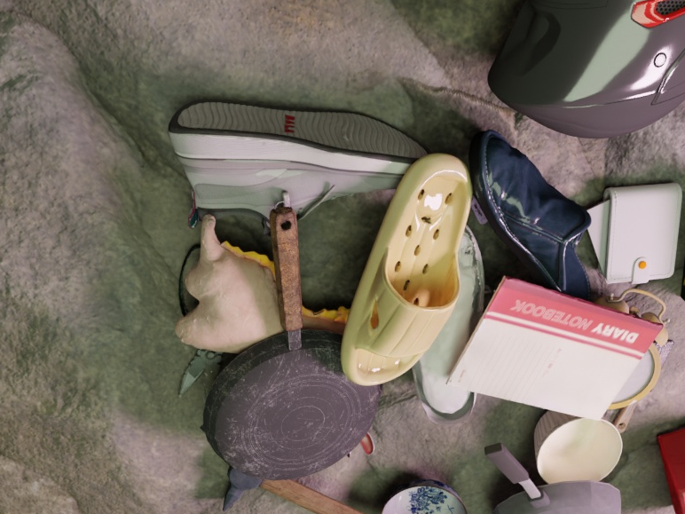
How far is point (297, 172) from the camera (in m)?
0.78
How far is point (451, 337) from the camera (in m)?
0.90
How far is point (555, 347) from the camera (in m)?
0.92
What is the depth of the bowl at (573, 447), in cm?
107.0
